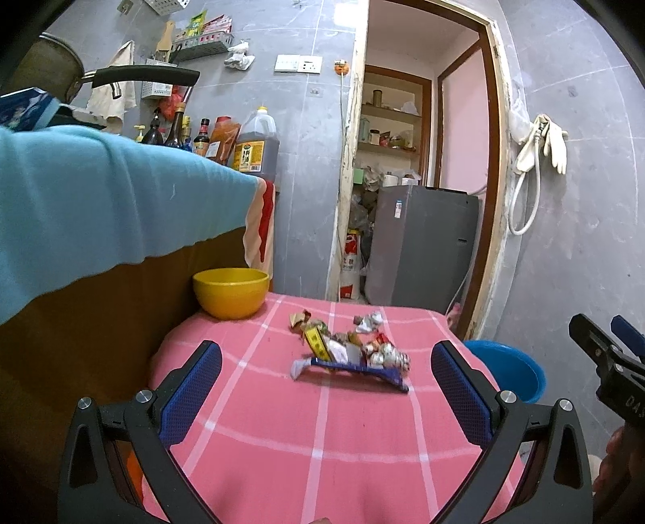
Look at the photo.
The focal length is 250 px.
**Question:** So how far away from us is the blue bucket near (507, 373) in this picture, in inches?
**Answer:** 18.6 in

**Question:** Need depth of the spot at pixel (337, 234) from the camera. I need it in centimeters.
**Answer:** 85.5 cm

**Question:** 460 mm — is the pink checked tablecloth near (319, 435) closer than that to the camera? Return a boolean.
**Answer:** true

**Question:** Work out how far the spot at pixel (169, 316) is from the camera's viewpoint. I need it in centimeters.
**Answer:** 29.9 cm

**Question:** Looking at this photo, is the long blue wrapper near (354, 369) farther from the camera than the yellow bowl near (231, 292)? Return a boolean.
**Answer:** false

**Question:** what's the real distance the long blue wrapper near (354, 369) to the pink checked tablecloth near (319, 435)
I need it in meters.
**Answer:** 0.090 m

